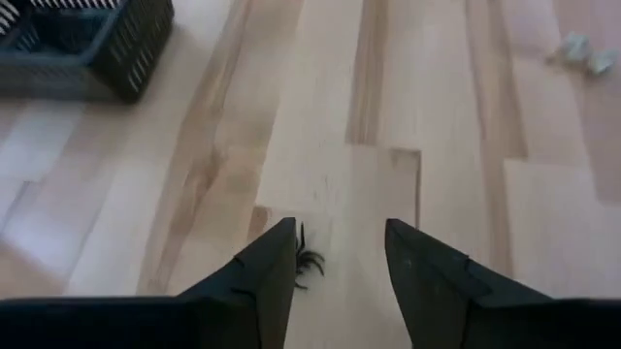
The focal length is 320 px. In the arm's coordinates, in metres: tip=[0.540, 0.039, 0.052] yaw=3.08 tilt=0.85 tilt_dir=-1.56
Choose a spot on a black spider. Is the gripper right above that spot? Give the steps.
Black spider: pixel (309, 258)
Going straight down, the gripper lands at: (342, 264)
Offset right in the picture ≈ -0.016 m
Offset up in the picture ≈ 0.004 m
Picture right, in the arm's axes = (cos(yaw), sin(yaw)) = (cos(3.08), sin(3.08)) = (-0.998, 0.062)
Picture up, in the arm's axes = (-sin(yaw), cos(yaw)) = (-0.062, -0.998)
Move = offset right · picture right + offset up · picture up = -0.016 · (-0.998, 0.062) + 0.004 · (-0.062, -0.998) = (0.016, -0.005) m
New position = tip + move = (0.540, 0.039) + (0.016, -0.005) = (0.556, 0.034) m
Distance to move = √(0.016² + (-0.005)²) = 0.017 m
Lined up (within 0.02 m)? 0.017 < 0.02, so yes
